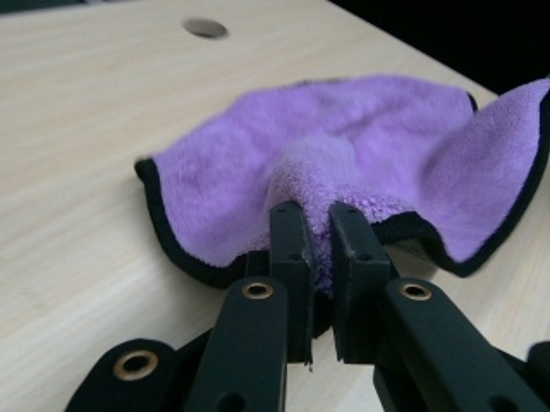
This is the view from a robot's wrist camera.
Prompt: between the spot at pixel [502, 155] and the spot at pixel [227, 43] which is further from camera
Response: spot at pixel [227, 43]

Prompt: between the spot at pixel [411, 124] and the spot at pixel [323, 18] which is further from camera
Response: spot at pixel [323, 18]

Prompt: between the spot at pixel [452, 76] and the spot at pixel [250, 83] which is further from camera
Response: spot at pixel [452, 76]

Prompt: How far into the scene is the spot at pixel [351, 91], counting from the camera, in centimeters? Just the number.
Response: 33.2

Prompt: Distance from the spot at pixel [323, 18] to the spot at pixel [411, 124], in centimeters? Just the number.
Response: 27.6

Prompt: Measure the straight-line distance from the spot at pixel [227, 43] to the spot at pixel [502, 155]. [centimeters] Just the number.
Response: 29.2

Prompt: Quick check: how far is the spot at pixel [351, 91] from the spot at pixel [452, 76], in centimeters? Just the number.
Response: 23.1

